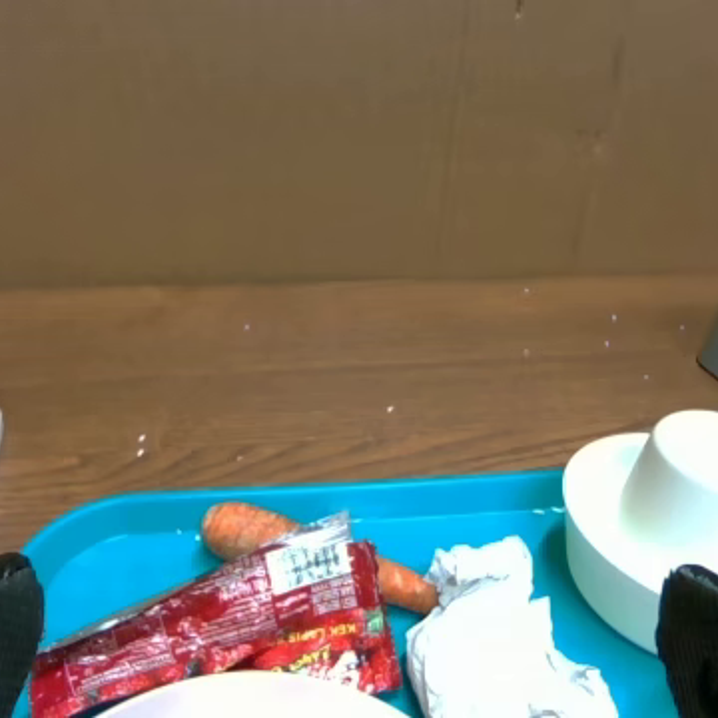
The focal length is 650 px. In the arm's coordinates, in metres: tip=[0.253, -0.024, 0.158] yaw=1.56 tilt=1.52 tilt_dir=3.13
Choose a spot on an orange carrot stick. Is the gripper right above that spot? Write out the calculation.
Orange carrot stick: at (242, 527)
Where the gripper would land: below the picture
Error right in the picture ≈ -0.045 m
Error up in the picture ≈ 0.161 m
Picture right, in the arm's axes = (cos(yaw), sin(yaw)) = (cos(1.56), sin(1.56)) = (0.011, 1.000)
Picture up, in the arm's axes = (-sin(yaw), cos(yaw)) = (-1.000, 0.011)
Move = error right * picture right + error up * picture up = -0.045 * (0.011, 1.000) + 0.161 * (-1.000, 0.011) = (-0.161, -0.043) m
Target = tip + move = (0.253, -0.024) + (-0.161, -0.043) = (0.092, -0.067) m
Length of the move = sqrt((-0.161)^2 + (-0.043)^2) = 0.167 m
Lined up (within 0.02 m)? 0.167 >= 0.02, so no
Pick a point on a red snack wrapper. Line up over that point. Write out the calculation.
Red snack wrapper: at (278, 615)
Where the gripper would land: below the picture
Error right in the picture ≈ -0.023 m
Error up in the picture ≈ 0.113 m
Picture right, in the arm's axes = (cos(yaw), sin(yaw)) = (cos(1.56), sin(1.56)) = (0.011, 1.000)
Picture up, in the arm's axes = (-sin(yaw), cos(yaw)) = (-1.000, 0.011)
Move = error right * picture right + error up * picture up = -0.023 * (0.011, 1.000) + 0.113 * (-1.000, 0.011) = (-0.113, -0.022) m
Target = tip + move = (0.253, -0.024) + (-0.113, -0.022) = (0.140, -0.046) m
Length of the move = sqrt((-0.113)^2 + (-0.022)^2) = 0.115 m
Lined up before the move (within 0.02 m)? 0.115 >= 0.02, so no
